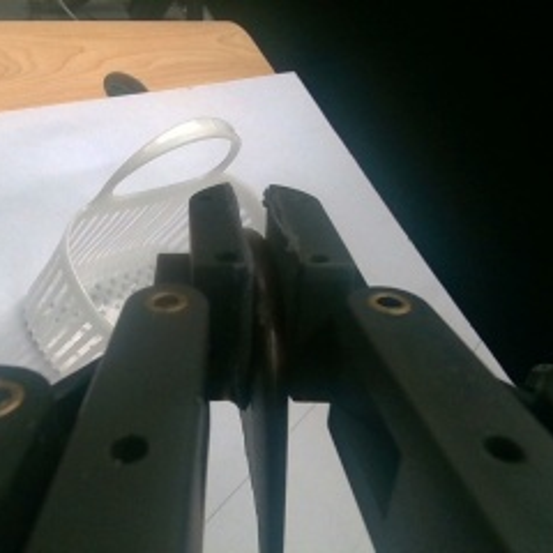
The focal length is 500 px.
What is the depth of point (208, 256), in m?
0.091
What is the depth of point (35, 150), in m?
0.347
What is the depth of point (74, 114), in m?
0.381
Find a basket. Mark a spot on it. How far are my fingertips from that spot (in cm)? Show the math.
Where the fingertips would meet: at (238, 255), depth ≈ 10.8 cm
Basket: at (130, 226), depth ≈ 29.4 cm
Forward = object depth - fingertip depth = 29.4 - 10.8 = 18.6 cm
Right of the fingertips ≈ -5.6 cm
Down from the fingertips ≈ -2.5 cm
Total distance = √(forward² + right² + down²) = √(18.6² + (-5.6)² + (-2.5)²) = 19.6 cm
